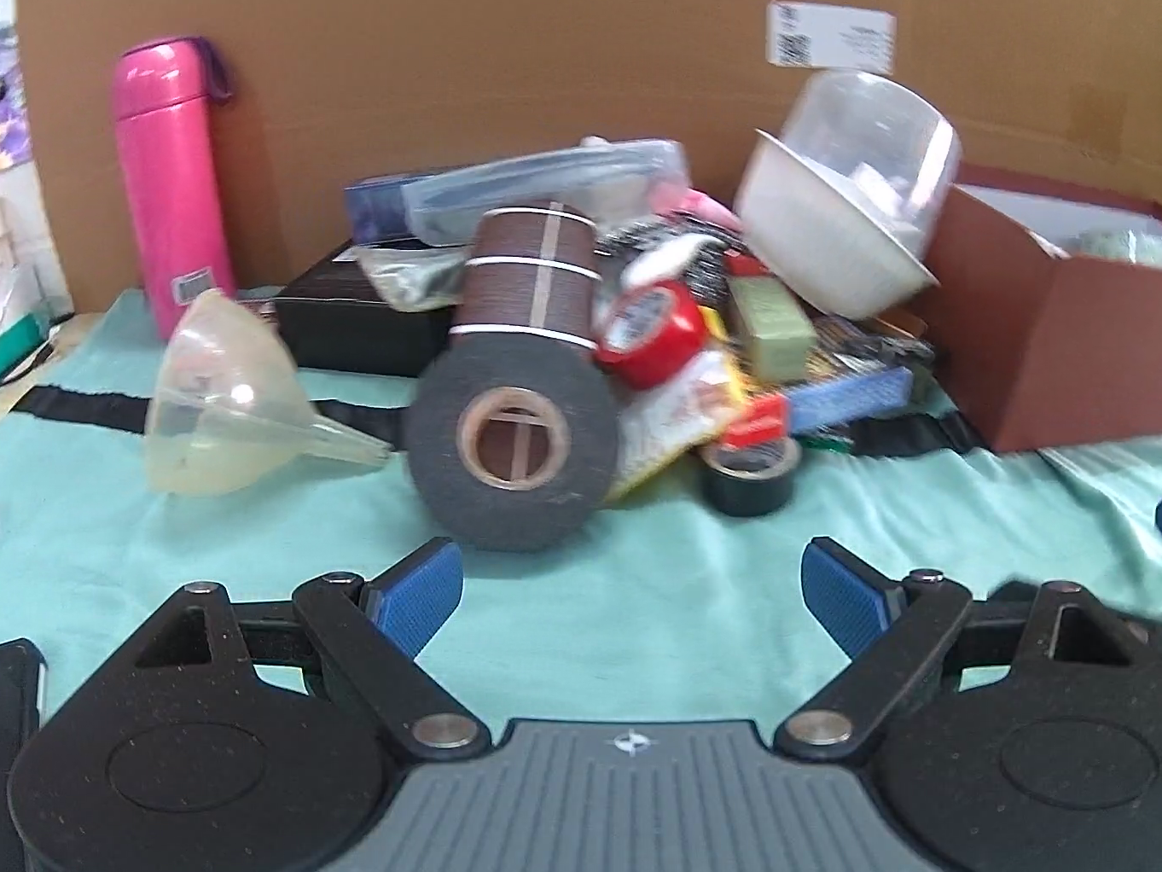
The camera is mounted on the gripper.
Input: If the photo is rotated 90 degrees clockwise, which ends up farther right: the pink flask or the black tape roll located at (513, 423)?
Output: The pink flask
Input: Rotating the image by a full turn, which half holds the pink flask, right or left?
Output: Left
Input: Is the pink flask the wrong answer to 'which is more to the right in this image, the pink flask or the black tape roll?'
Output: Yes
Input: With sorted(objs, key=lambda o: o.x), would the maroon box located at (1063, 350) appear before or after a detection at the image's centre column?
Output: After
